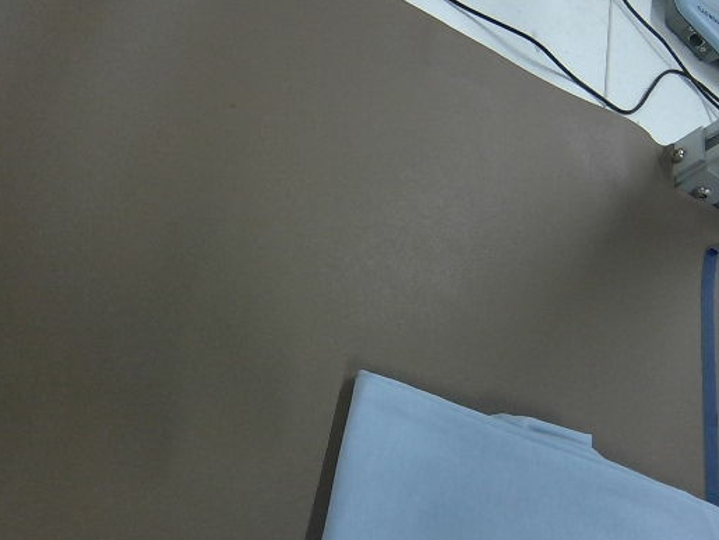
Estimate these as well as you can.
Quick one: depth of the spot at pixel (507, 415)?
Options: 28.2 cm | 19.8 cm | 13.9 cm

28.2 cm

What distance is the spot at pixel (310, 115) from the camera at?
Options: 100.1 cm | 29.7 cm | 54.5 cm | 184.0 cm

29.7 cm

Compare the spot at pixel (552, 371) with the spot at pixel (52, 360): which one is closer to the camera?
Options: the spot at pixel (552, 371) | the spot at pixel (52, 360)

the spot at pixel (52, 360)

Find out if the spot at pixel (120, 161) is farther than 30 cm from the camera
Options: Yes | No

No

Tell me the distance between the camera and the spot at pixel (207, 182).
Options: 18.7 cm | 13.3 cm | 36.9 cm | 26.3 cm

26.3 cm

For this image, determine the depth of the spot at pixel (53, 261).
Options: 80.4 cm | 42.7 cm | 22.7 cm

22.7 cm

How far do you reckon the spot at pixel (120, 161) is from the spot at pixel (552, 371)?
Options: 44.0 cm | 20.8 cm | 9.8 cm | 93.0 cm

20.8 cm

